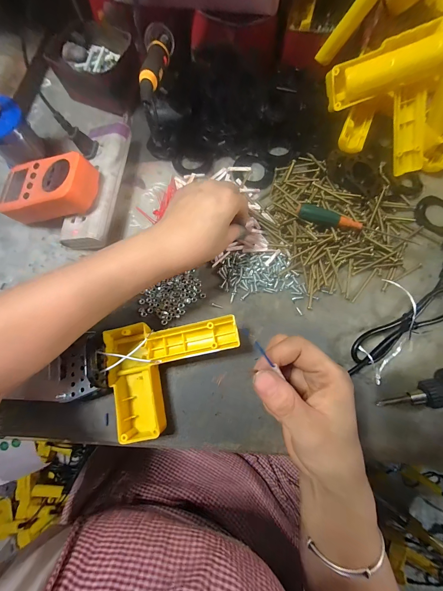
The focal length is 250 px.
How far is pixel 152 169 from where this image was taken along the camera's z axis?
0.353 metres

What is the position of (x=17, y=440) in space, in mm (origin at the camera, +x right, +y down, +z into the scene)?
(-225, 160, 273)

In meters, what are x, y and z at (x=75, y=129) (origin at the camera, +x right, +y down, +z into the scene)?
(-0.178, -0.202, 0.301)

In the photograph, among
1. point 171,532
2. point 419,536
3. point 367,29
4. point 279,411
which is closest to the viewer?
point 279,411

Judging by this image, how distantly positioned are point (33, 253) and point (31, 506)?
1007mm

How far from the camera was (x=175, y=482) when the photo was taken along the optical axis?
32.5 centimetres

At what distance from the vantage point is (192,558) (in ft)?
0.657

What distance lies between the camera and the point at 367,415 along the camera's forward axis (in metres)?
0.274

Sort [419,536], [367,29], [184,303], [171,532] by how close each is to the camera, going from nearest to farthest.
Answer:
[171,532], [184,303], [367,29], [419,536]

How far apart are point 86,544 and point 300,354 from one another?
0.735 feet

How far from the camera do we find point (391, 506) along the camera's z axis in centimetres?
92.9

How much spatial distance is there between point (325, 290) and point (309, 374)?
0.483 feet

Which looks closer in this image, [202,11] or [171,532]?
[171,532]

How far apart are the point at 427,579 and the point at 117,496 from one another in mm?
1257

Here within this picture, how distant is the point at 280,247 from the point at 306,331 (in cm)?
10.6

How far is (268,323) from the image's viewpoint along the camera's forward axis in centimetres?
29.6

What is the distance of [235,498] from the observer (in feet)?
1.076

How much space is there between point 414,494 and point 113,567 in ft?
4.040

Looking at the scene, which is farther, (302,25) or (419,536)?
(419,536)

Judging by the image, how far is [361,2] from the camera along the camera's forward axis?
0.278 metres

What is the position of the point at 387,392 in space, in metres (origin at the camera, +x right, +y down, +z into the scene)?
(0.186, 0.108, 0.276)

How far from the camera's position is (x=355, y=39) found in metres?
0.355

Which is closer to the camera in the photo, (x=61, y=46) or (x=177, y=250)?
(x=177, y=250)
